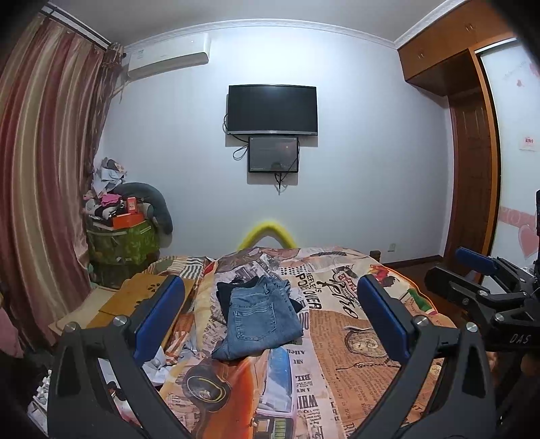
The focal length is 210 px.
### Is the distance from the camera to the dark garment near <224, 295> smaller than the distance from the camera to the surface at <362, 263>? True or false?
True.

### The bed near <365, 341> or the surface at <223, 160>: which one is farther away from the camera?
The surface at <223, 160>.

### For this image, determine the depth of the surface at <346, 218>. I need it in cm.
Roughly 178.3 cm.

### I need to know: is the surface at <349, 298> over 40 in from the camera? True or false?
False.

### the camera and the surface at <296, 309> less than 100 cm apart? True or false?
True.

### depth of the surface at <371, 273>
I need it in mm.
Roughly 801 mm.

